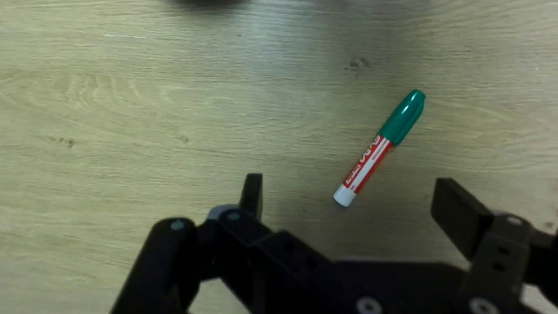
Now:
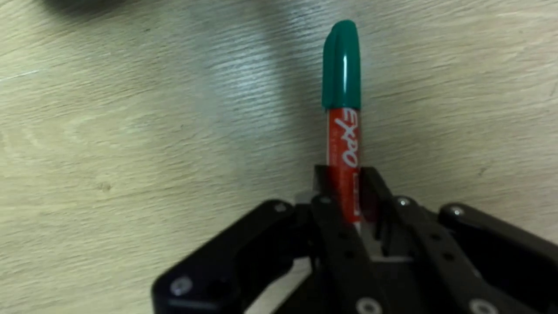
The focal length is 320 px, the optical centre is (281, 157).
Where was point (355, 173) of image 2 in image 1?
moved
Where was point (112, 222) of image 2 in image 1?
[185, 163]
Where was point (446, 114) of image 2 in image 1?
[420, 159]
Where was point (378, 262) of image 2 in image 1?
on the gripper
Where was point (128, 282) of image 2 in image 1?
[189, 202]
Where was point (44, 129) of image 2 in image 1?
[145, 85]
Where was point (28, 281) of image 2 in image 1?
[119, 184]
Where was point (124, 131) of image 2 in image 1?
[205, 105]
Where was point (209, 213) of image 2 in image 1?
hidden
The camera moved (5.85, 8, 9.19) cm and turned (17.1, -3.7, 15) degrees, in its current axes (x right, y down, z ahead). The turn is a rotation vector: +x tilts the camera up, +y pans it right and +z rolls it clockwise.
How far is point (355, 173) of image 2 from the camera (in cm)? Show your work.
Match in image 1: it moved, so can't triangulate
Estimated depth: about 16.5 cm
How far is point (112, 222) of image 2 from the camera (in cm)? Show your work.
Match in image 1: (185, 163)
Lens distortion: small
Corrected for the turn = (185, 163) rotated by (-17.1, 3.7, -15) degrees = (220, 284)
Disparity in x = 220 - 112 = 108 px
Pixels from centre = 220 - 281 = -61 px
Depth = (focal length * move right - pixels from centre * move ahead) / disparity = (320 * 5.85 - (-61) * 9.19) / 108 = (1872 - (-560.59)) / 108 = 2432.59 / 108 = 22.5 cm
